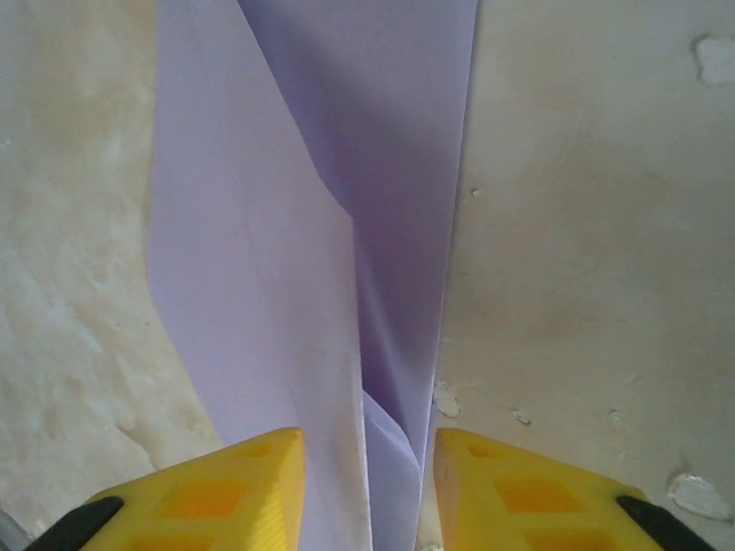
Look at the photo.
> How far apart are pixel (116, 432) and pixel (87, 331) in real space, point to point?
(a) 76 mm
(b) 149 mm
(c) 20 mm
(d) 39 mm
d
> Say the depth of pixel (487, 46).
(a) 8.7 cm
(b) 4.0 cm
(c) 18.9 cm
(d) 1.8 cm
a
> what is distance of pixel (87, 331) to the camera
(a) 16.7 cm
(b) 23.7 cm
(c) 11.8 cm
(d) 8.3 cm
a
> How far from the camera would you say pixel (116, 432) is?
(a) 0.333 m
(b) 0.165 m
b
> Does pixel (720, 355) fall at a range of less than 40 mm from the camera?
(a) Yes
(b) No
b
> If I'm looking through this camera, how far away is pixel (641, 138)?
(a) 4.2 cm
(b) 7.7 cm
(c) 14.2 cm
b
